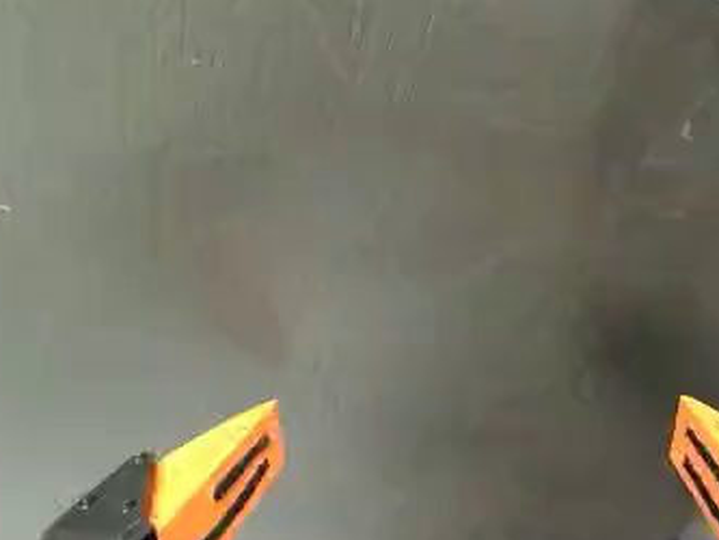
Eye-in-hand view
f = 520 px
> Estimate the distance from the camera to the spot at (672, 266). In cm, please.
18 cm.
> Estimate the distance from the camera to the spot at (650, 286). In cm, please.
18 cm.
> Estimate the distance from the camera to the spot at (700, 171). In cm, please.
16 cm.
